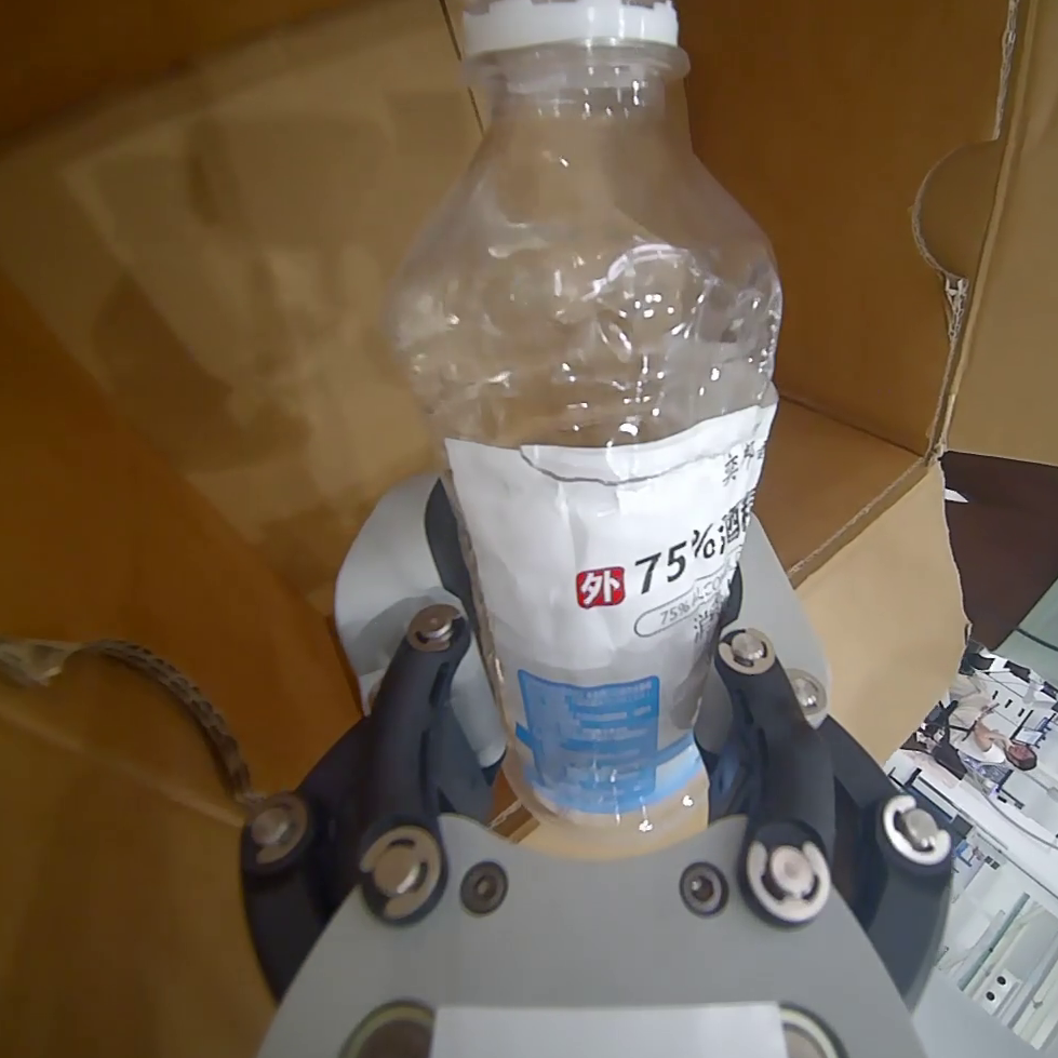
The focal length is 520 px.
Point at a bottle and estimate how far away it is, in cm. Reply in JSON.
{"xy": [587, 306], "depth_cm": 6.4}
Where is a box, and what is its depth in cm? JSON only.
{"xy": [188, 163], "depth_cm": 16.4}
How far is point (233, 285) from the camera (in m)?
0.187
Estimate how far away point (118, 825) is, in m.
0.096
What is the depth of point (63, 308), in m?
0.161
